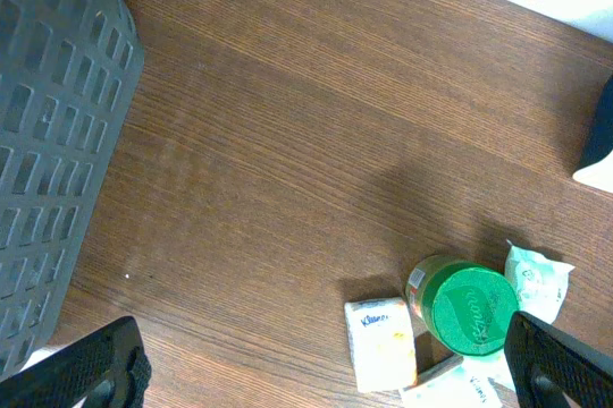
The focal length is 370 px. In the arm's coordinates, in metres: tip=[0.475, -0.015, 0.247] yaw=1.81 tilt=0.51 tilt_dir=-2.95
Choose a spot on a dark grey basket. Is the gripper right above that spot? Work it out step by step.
Dark grey basket: pixel (55, 56)
Going straight down, the gripper lands at: (318, 255)
Offset right in the picture ~ -0.166 m
Offset up in the picture ~ 0.132 m
Picture right, in the arm's axes = (cos(yaw), sin(yaw)) = (cos(1.81), sin(1.81)) = (-0.237, 0.972)
Picture up, in the arm's axes = (-sin(yaw), cos(yaw)) = (-0.972, -0.237)
Move = offset right * picture right + offset up * picture up = -0.166 * (-0.237, 0.972) + 0.132 * (-0.972, -0.237) = (-0.089, -0.193) m
New position = tip + move = (0.475, -0.015) + (-0.089, -0.193) = (0.386, -0.208) m
Length of the move = sqrt((-0.089)**2 + (-0.193)**2) = 0.213 m
Lined up (within 0.02 m)? 0.213 >= 0.02, so no
